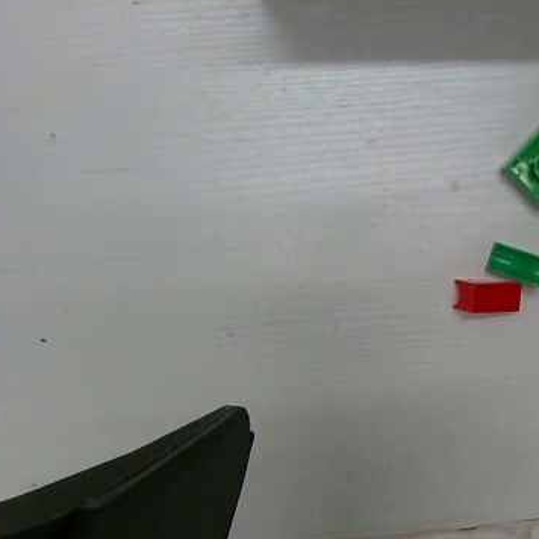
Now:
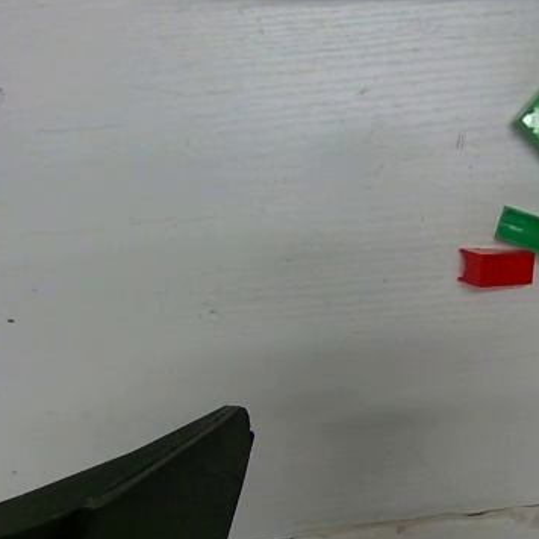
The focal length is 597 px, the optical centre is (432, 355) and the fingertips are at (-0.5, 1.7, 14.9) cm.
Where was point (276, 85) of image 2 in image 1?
[295, 135]
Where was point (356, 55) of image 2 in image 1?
[366, 110]
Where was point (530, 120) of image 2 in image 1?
[516, 168]
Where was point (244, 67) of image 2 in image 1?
[268, 119]
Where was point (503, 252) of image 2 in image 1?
[493, 282]
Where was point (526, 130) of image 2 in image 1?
[513, 177]
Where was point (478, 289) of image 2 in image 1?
[471, 316]
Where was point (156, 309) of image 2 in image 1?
[178, 331]
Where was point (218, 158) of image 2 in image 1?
[241, 196]
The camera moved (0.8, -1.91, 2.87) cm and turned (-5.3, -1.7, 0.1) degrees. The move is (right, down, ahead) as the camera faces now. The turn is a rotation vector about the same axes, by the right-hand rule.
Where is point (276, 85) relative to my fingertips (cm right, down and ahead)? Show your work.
Match in image 1: (295, 135)
Lens distortion: small
Without the rotation = (295, 135) rotated by (5.3, 1.7, -0.1) degrees = (308, 72)
Parallax in x = 308 − 276 = 32 px
Pixels from centre = 308 − 432 = -124 px
Depth = (focal length × move right − pixels from centre × move ahead) / parallax = (597 × 0.8 − (-124) × 2.87) / 32 = (477.6 − (-355.88)) / 32 = 833.48 / 32 = 26.0 cm
Right of the camera = (x − centre x) × depth / focal length = (276 − 432) × 26.0 / 597 = -6.8 cm
Down from the camera = (y − centre y) × depth / focal length = (85 − 355) × 26.0 / 597 = -11.8 cm
Offset = (right, down, depth) − fingertips = (-6.8, -11.8, 26.0) − (-0.5, 1.7, 14.9) = (-6.3, -13.5, 11.1) cm
Between the fingers? no
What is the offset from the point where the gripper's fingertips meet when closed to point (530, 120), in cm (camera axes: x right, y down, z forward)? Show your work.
Match in image 1: (516, 168)
Lens distortion: small, but the point shifts too little to triangulate reliably
Estimated depth ≈ 27.1 cm
Right of the camera = (x − centre x) × depth / focal length = (530 − 432) × 27.1 / 597 = 4.4 cm
Down from the camera = (y − centre y) × depth / focal length = (120 − 355) × 27.1 / 597 = -10.7 cm
Offset = (right, down, depth) − fingertips = (4.4, -10.7, 27.1) − (-0.5, 1.7, 14.9) = (4.9, -12.4, 12.2) cm
Between the fingers? no
